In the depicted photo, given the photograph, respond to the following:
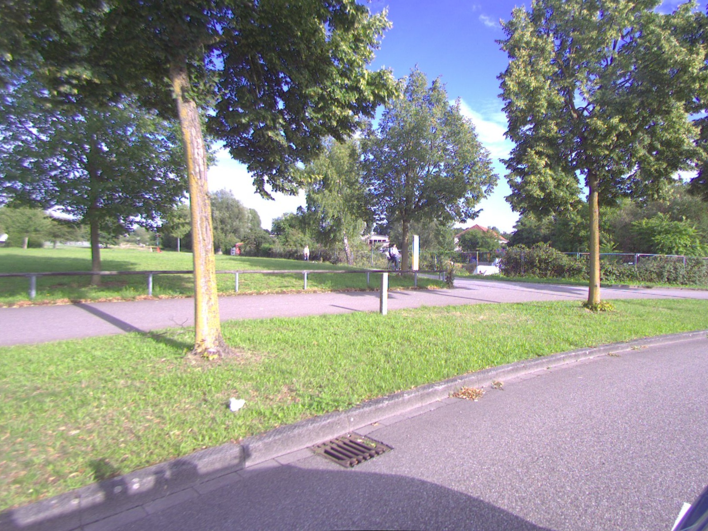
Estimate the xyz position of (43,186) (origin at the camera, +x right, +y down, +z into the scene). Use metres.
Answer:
(-7.16, -1.75, 10.52)

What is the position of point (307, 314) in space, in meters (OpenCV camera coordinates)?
(-1.00, 1.02, 9.62)

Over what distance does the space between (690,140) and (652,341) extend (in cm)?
624

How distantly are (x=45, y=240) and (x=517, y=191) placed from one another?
9125 cm

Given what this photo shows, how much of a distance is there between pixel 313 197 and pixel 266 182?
28.9 meters

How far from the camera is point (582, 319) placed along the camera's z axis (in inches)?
383

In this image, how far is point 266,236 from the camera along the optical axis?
66955 millimetres

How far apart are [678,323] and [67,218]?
52.5 feet

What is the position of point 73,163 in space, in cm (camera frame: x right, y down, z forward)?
(-713, -251, 1154)

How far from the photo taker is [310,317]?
8.92 metres

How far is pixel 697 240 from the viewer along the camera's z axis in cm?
2998

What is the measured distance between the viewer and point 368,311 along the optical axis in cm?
998

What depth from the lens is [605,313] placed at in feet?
33.9

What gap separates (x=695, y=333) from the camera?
28.2 ft

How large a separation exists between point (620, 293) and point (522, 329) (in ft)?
36.3

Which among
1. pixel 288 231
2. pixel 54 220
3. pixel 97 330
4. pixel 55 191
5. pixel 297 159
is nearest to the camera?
pixel 97 330

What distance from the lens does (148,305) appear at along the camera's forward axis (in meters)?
10.0

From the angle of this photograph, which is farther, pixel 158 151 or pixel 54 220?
pixel 54 220

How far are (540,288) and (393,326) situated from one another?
454 inches

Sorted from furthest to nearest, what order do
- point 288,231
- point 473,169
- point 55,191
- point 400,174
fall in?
point 288,231 > point 400,174 > point 473,169 > point 55,191

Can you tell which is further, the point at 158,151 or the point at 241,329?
the point at 158,151

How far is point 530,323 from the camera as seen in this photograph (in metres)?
9.22

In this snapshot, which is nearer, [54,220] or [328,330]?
[328,330]
